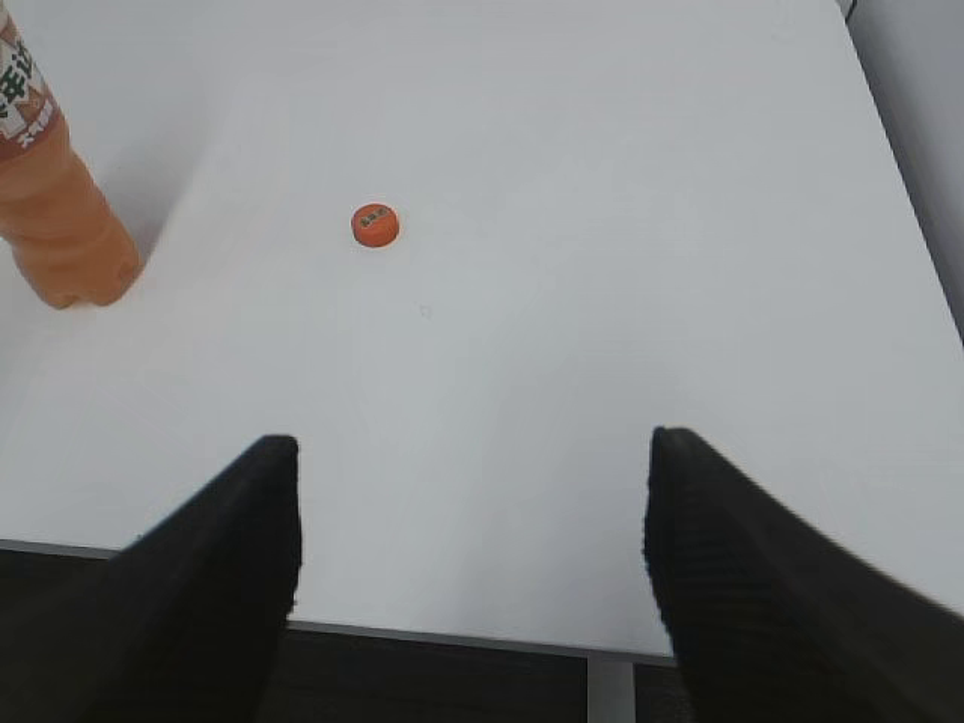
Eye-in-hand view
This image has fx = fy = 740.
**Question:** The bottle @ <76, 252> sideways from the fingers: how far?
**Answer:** I'd say 216 mm left.

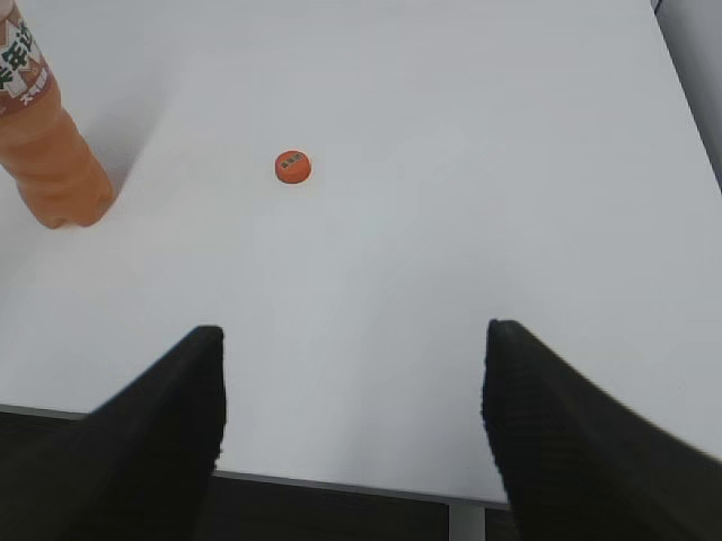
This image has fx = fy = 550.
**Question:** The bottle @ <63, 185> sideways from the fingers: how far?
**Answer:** I'd say 206 mm left.

